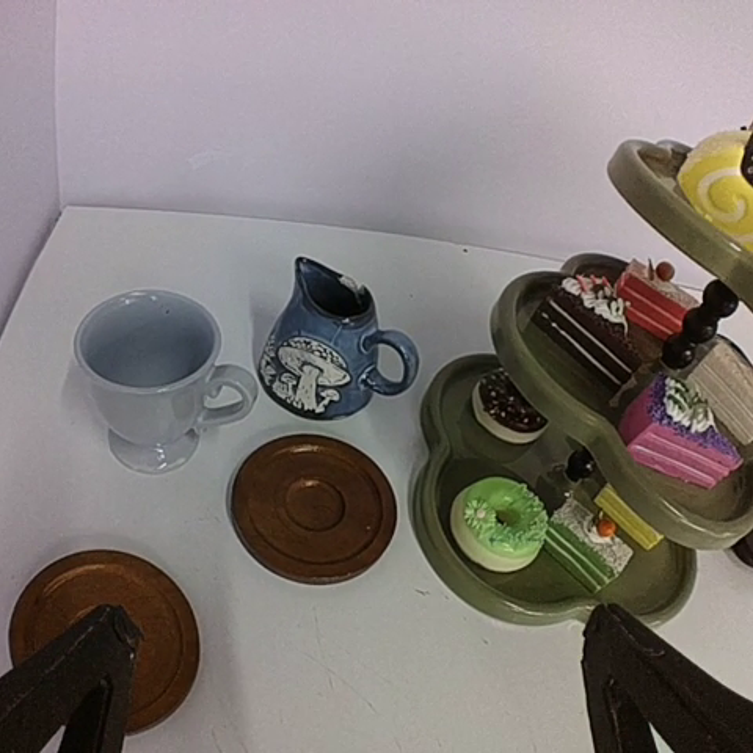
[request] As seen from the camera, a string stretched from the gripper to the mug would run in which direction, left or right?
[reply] left
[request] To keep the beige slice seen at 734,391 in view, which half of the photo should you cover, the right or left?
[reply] left
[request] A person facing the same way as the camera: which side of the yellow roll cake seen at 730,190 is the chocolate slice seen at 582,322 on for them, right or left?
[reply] left
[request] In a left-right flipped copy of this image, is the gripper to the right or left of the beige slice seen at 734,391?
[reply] right
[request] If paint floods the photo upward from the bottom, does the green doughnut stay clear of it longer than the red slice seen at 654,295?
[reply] no
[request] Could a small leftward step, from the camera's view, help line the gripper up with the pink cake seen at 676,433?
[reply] no
